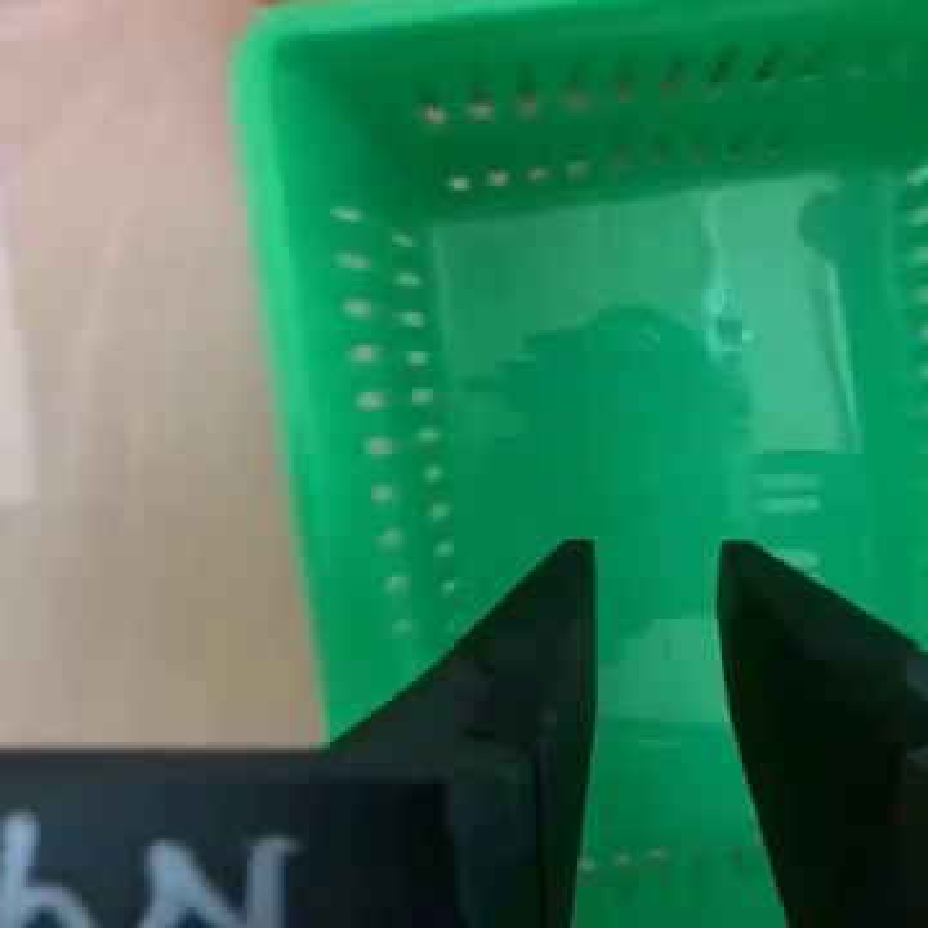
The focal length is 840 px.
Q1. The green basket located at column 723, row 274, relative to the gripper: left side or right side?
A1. Right.

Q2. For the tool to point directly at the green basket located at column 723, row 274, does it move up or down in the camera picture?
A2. Up.

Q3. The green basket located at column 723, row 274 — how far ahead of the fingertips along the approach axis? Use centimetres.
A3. 8.2 cm.

